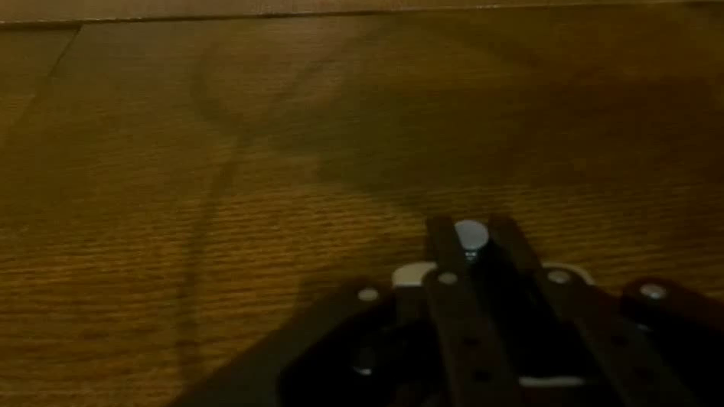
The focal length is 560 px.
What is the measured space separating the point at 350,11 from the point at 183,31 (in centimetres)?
8.8

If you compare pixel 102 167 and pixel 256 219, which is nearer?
pixel 256 219

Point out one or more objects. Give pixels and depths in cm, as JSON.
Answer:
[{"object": "small round metal knob", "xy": [471, 236], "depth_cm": 15.8}]

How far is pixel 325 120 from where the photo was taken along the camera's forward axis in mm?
237

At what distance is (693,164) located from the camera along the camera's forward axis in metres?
0.21

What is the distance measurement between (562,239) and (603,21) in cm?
15.3

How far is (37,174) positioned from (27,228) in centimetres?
2.9

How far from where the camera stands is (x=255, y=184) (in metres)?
0.21

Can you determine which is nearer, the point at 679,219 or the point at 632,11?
the point at 679,219

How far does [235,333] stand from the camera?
0.17 metres

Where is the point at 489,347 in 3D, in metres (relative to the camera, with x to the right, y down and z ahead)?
(0.022, 0.025, 0.096)

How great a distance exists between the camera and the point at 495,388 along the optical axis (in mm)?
85

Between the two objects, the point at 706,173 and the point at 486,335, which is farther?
the point at 706,173

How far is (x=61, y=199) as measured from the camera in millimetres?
210

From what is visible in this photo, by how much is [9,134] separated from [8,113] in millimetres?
16

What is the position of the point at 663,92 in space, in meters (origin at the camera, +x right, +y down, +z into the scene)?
(0.132, -0.048, 0.244)

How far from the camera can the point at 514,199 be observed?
20.3 centimetres

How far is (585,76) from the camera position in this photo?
253mm
